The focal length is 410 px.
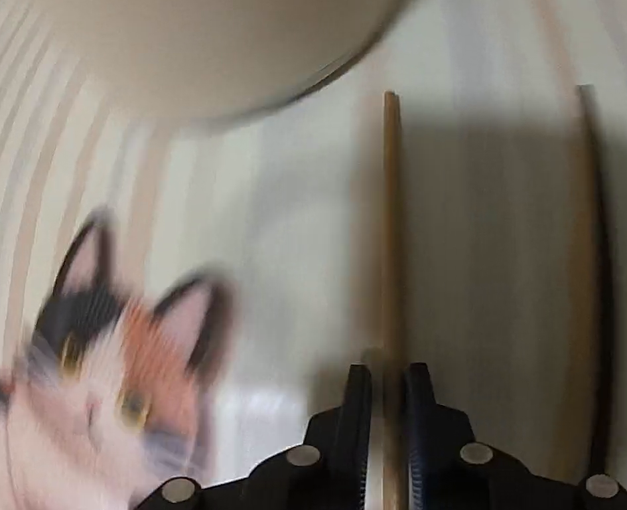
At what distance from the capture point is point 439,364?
131 mm

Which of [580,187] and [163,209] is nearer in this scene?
[580,187]

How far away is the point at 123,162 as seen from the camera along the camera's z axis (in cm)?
18.0

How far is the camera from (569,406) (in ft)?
0.384

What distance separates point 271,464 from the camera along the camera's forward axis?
0.075 metres

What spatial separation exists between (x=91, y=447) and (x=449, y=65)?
235mm

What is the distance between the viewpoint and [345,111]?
0.533 feet

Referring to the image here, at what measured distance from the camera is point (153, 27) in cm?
11.3

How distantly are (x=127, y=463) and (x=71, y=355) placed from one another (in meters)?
0.055

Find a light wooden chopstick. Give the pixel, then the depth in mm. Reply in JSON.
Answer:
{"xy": [392, 232], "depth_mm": 144}

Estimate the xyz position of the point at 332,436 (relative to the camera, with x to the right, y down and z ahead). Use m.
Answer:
(0.003, 0.042, 0.087)

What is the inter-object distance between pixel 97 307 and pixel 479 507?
0.544 feet

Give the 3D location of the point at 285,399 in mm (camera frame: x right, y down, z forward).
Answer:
(-11, 51, 139)

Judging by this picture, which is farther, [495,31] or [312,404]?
[495,31]

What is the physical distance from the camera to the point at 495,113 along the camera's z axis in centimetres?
15.0

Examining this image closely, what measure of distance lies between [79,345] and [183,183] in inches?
3.46

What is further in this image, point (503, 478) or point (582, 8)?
point (582, 8)

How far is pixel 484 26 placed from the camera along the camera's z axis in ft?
0.534
